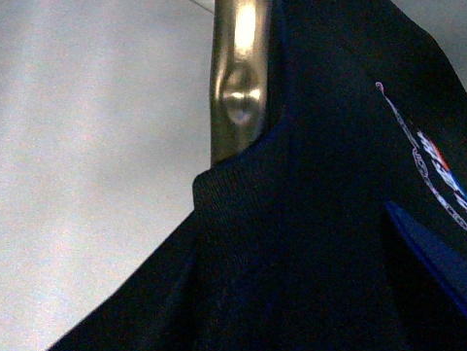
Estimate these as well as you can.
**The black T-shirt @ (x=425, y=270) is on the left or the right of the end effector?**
right

